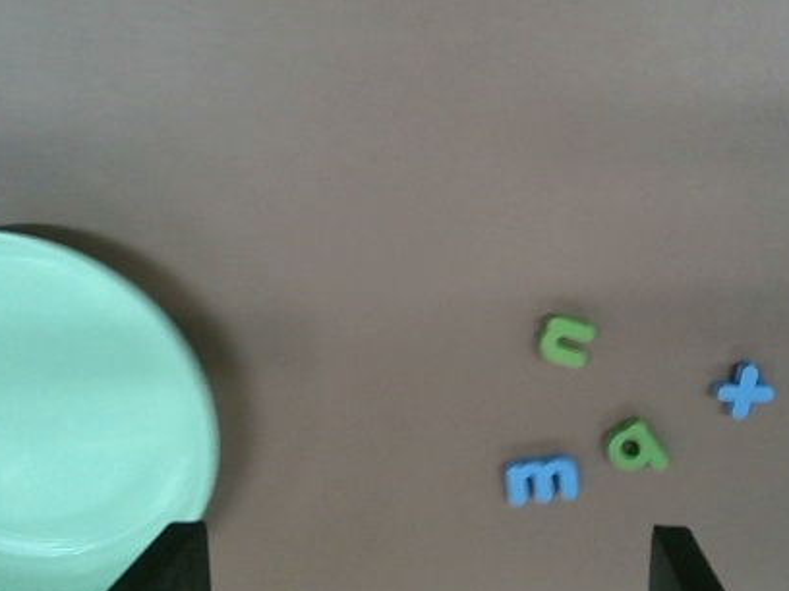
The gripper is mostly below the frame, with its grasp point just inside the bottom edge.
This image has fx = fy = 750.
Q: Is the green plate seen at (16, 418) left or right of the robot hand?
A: Left.
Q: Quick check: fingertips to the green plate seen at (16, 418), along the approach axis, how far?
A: About 21.0 cm.
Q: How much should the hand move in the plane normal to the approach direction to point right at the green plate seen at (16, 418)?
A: 22.2 cm to the left, 2.4 cm down.
